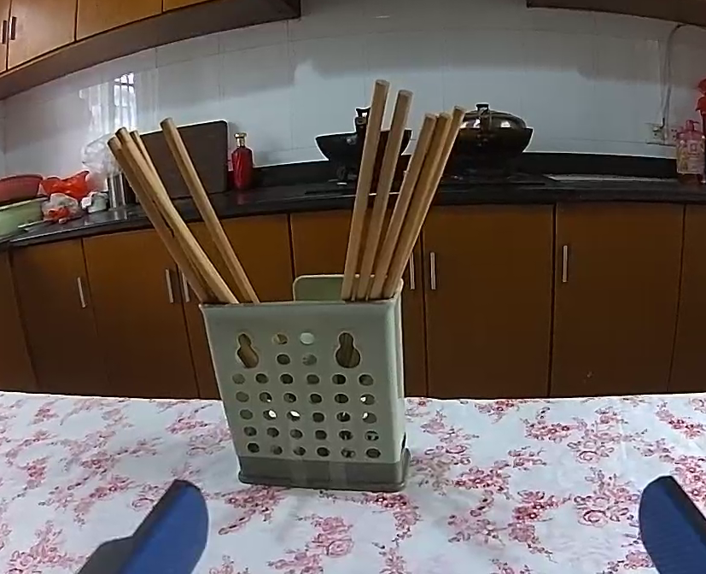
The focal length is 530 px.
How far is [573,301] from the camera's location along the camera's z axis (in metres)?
1.422

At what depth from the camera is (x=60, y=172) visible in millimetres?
2173

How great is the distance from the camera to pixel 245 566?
11.02 inches

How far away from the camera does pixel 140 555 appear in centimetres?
8.2

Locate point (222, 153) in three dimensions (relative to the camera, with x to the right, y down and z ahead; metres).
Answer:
(-0.522, -0.529, 1.988)

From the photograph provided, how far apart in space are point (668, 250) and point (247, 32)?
173.7 centimetres

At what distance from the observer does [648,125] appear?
1.756 m

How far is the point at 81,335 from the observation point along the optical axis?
168.5cm

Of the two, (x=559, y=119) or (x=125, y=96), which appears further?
(x=125, y=96)

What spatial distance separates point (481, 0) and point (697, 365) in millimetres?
1533

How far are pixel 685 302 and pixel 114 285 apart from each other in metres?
1.810

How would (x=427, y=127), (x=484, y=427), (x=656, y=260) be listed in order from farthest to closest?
(x=656, y=260), (x=484, y=427), (x=427, y=127)

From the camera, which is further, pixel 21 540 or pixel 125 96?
pixel 125 96

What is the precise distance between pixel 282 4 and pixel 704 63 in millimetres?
1659

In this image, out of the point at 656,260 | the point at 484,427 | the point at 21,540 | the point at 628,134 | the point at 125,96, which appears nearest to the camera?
the point at 21,540

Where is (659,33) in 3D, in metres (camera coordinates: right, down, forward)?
(1.169, -1.058, 1.661)

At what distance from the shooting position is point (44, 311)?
168.6cm

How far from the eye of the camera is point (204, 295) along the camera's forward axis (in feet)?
1.101

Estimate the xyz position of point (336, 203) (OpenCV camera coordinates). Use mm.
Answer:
(-48, -232, 1457)

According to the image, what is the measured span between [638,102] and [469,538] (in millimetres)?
1989

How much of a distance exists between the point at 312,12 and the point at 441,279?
3.986 ft

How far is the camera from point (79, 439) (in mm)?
442

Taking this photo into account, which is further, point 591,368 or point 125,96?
point 125,96
